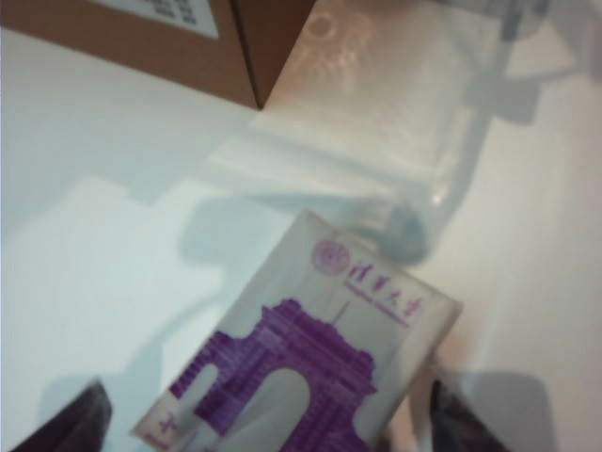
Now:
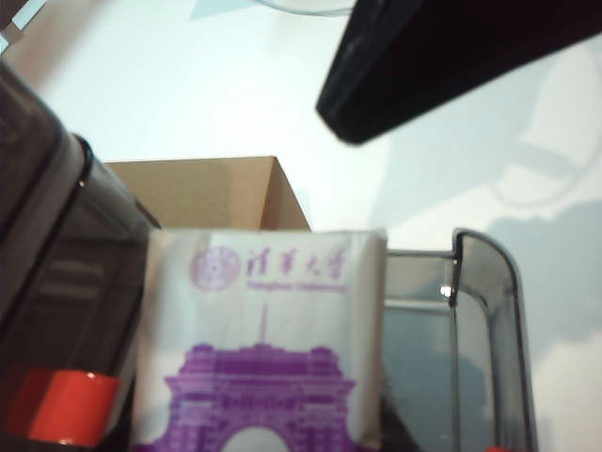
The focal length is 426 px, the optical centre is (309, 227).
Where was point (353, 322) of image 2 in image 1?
moved
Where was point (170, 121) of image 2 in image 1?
out of view
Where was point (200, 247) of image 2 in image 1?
moved
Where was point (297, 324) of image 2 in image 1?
moved
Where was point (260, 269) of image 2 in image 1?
moved
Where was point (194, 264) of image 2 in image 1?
moved
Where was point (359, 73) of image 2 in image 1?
moved
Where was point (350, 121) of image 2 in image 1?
moved
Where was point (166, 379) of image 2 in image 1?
moved
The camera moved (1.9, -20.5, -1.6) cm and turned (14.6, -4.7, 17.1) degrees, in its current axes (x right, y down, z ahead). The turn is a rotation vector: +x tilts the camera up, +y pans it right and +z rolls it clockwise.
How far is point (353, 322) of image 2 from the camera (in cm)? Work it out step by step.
Match in image 1: it moved, so can't triangulate
Estimated depth ≈ 7.7 cm
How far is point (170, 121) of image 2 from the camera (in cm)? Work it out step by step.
Match in image 1: out of view, so can't triangulate
Estimated depth ≈ 40.8 cm
